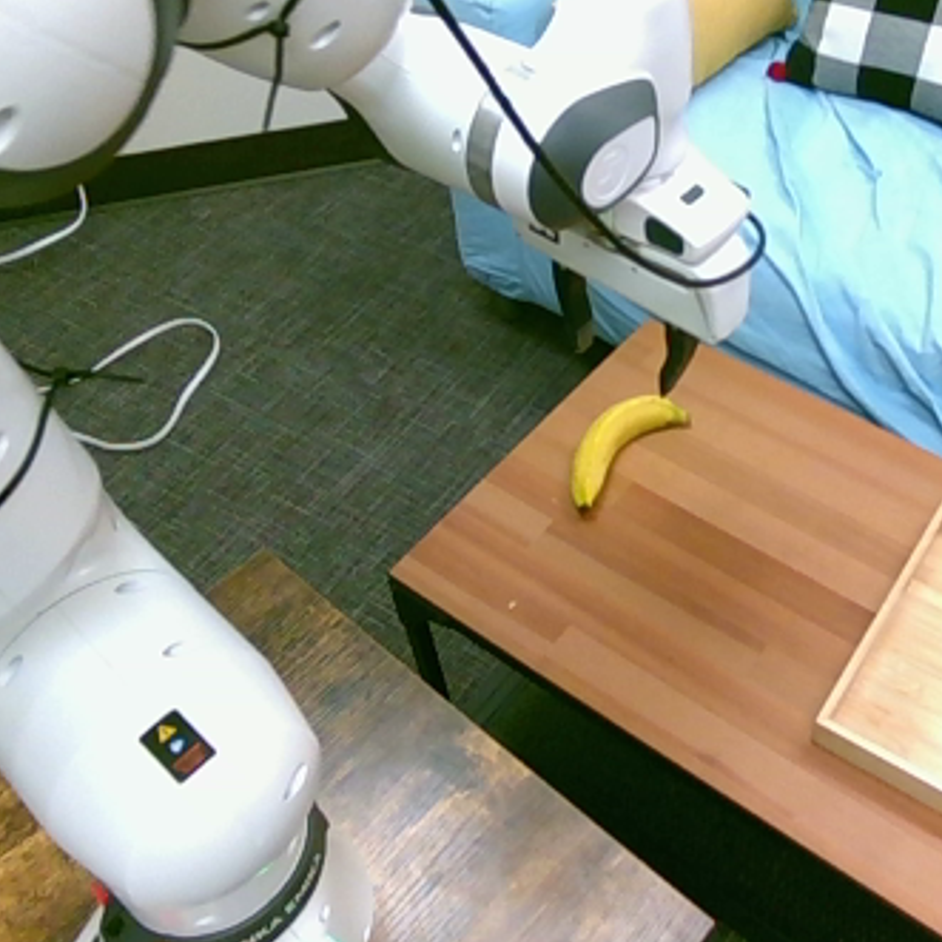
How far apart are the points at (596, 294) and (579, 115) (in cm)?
29.6
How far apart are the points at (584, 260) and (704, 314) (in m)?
0.11
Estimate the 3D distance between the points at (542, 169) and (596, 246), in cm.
20.4
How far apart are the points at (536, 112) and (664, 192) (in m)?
0.14
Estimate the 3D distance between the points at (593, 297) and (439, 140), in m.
0.28
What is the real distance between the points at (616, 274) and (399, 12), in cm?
41.4
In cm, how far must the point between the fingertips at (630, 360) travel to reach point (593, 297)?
6.2
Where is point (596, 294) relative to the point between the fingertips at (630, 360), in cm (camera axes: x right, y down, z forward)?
-2.8, -5.3, -1.6
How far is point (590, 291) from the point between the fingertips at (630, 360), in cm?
6.9
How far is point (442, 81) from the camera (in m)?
0.68
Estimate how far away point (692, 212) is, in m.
0.78
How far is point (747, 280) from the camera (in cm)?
82.2
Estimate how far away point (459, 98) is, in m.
0.68
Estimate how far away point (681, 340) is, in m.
0.88
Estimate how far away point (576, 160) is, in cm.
65.7
